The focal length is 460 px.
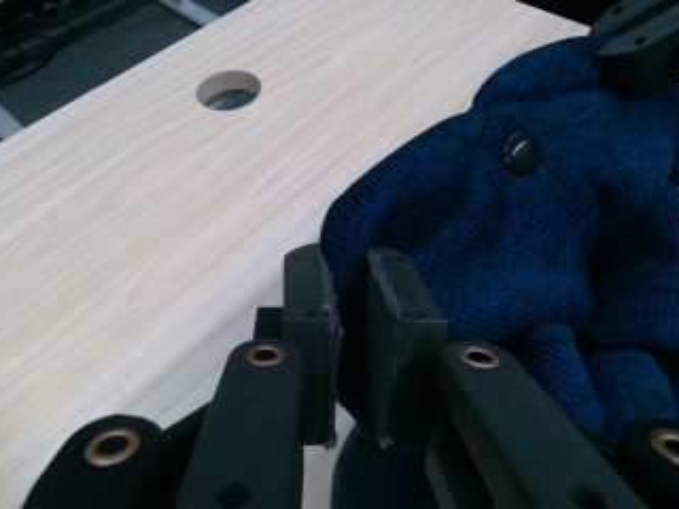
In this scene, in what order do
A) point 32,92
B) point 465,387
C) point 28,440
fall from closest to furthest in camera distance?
point 465,387
point 28,440
point 32,92

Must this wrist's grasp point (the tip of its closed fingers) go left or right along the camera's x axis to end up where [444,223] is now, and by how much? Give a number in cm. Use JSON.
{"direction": "right", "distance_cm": 2.2}

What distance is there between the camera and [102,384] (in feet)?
0.721

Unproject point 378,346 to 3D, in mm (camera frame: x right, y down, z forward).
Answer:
(7, 17, 87)

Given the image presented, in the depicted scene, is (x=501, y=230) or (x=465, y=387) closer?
(x=465, y=387)

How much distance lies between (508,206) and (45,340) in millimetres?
237

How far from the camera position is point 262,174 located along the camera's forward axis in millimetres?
300

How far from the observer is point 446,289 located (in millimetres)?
98

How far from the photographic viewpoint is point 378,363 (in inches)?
3.42

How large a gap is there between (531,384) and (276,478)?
0.125 ft

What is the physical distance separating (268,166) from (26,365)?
0.181 metres

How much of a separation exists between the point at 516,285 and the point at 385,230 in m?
0.030

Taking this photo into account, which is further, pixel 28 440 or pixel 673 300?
pixel 28 440

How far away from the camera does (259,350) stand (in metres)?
0.072

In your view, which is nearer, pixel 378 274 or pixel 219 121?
pixel 378 274

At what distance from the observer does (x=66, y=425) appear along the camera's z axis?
0.208 meters

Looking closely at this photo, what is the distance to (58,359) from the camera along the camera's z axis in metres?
0.226

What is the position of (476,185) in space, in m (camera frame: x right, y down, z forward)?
(0.030, -0.015, 0.105)

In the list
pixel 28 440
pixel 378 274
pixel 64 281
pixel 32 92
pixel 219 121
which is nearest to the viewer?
pixel 378 274

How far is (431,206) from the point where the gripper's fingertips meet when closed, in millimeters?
29

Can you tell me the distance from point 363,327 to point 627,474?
5.2cm

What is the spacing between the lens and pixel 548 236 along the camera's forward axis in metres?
0.109

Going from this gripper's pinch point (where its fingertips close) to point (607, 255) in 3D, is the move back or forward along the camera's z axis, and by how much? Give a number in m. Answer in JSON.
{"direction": "forward", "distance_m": 0.027}

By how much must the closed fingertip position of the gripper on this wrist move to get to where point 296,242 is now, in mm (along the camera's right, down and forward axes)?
(-27, -14, 156)

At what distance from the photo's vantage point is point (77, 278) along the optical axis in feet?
0.831

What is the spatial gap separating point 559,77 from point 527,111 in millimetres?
27

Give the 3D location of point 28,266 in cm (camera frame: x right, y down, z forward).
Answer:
(-18.4, 0.7, 25.7)
